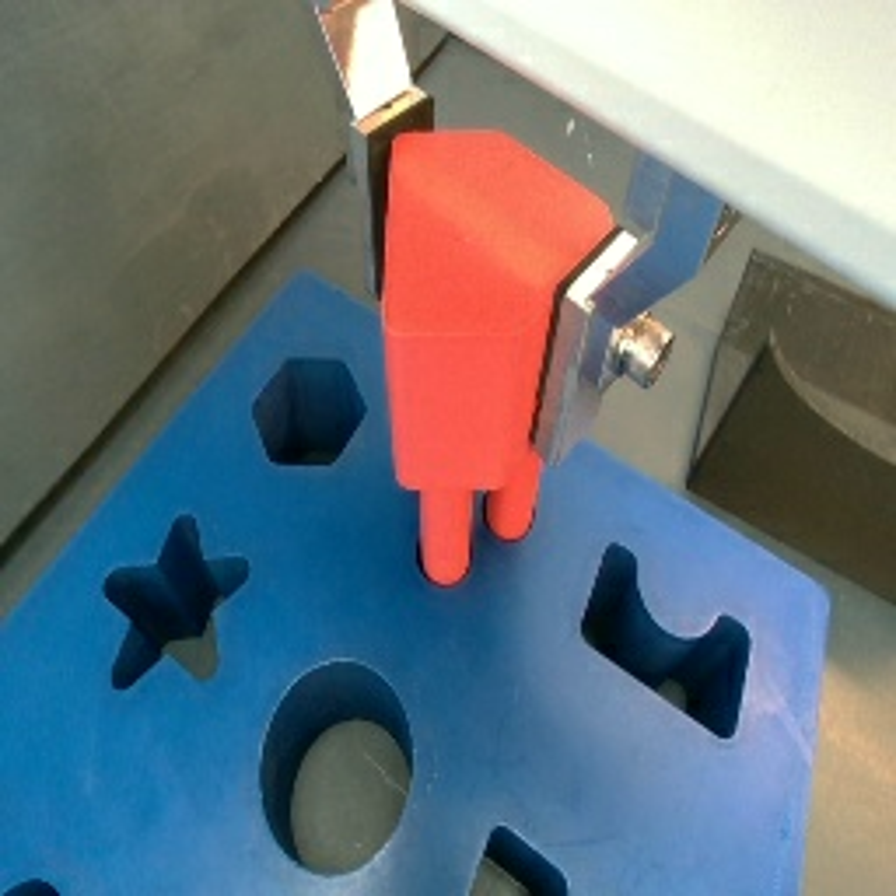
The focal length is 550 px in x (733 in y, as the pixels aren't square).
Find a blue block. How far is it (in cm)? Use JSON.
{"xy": [526, 712], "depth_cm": 16.5}
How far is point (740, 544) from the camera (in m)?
0.194
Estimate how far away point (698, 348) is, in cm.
30.8
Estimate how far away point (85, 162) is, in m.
0.244
